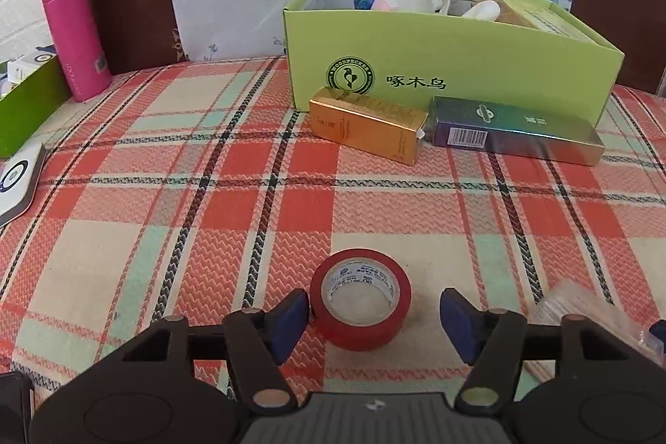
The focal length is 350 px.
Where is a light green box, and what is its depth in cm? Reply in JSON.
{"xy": [451, 45], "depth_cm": 22.9}
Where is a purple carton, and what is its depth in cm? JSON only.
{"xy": [513, 131], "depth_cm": 23.9}
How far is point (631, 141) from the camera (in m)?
0.288
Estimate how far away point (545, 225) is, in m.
0.207
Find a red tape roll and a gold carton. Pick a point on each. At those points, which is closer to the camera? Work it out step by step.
Red tape roll: pixel (361, 306), depth ≈ 15.2 cm
Gold carton: pixel (370, 124), depth ≈ 22.6 cm
Comparison: 15.2 < 22.6
Closer to the camera: red tape roll
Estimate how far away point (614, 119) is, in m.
0.310
